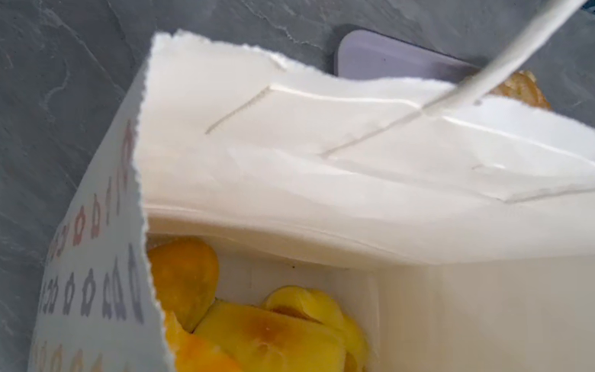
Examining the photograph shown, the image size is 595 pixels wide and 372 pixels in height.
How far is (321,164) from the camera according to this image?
0.546ft

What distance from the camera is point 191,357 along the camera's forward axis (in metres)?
0.25

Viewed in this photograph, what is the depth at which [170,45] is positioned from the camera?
0.10m

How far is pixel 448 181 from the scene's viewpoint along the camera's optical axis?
6.88 inches

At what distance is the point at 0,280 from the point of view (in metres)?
0.30

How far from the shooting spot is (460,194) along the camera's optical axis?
0.19 meters

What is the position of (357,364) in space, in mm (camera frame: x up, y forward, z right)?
(-104, 334, 33)

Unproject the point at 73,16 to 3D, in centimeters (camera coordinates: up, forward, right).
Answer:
(12.1, 36.2, -17.2)

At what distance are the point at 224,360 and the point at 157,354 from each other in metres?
0.18

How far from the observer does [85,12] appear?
36.8cm

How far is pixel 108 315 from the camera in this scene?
105mm

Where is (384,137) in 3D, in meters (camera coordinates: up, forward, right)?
(0.012, 0.144, 0.022)

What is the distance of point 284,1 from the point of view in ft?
1.55
